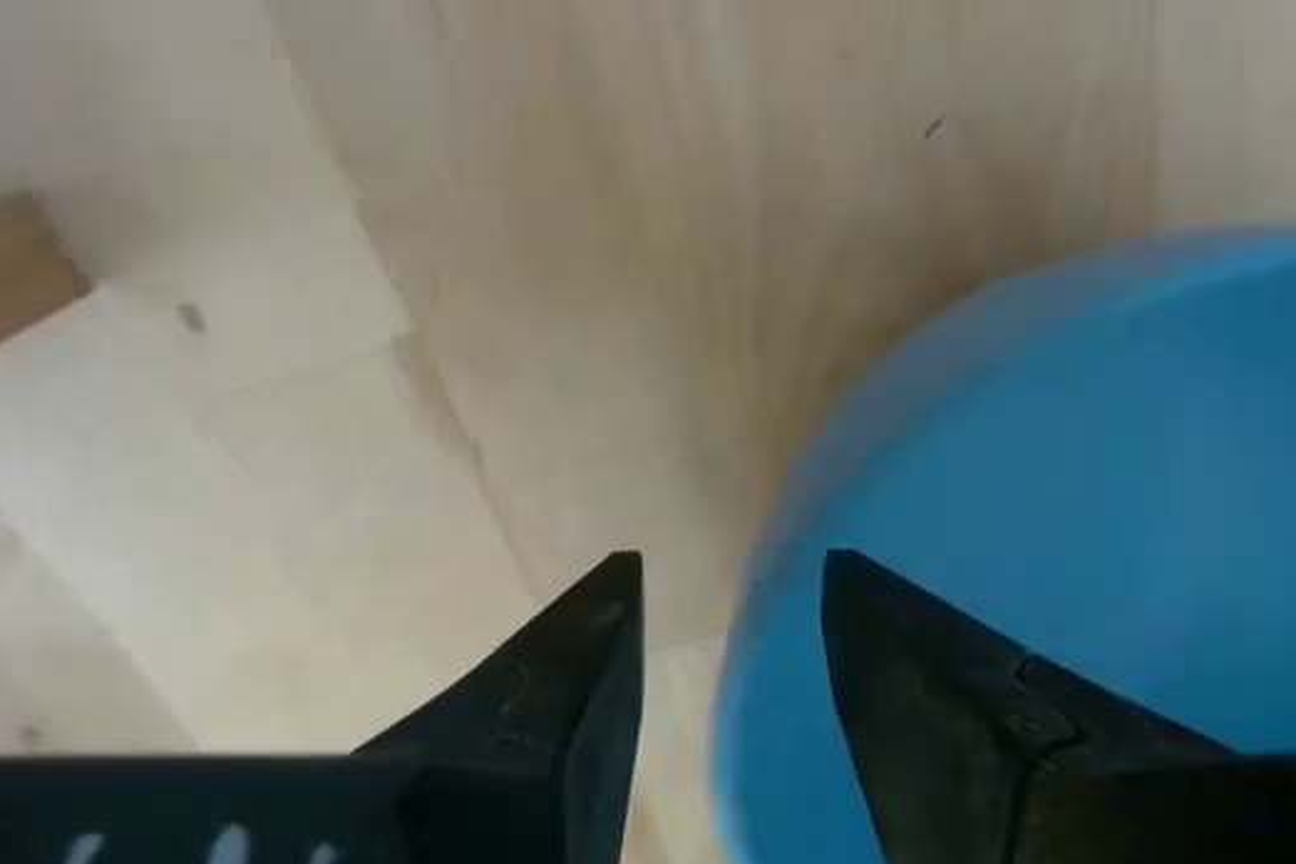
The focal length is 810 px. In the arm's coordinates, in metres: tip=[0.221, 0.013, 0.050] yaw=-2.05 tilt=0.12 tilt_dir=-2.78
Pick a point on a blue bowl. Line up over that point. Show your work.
Blue bowl: at (1140, 458)
Where the gripper would land: (698, 429)
Error right in the picture ~ 0.082 m
Error up in the picture ~ -0.001 m
Picture right, in the arm's axes = (cos(yaw), sin(yaw)) = (cos(-2.05), sin(-2.05)) = (-0.461, -0.887)
Picture up, in the arm's axes = (-sin(yaw), cos(yaw)) = (0.887, -0.461)
Move = error right * picture right + error up * picture up = 0.082 * (-0.461, -0.887) + (-0.001) * (0.887, -0.461) = (-0.039, -0.072) m
Target = tip + move = (0.221, 0.013) + (-0.039, -0.072) = (0.182, -0.059) m
Distance to move = sqrt((-0.039)**2 + (-0.072)**2) = 0.082 m
Lined up before the move (within 0.02 m)? 0.082 >= 0.02, so no
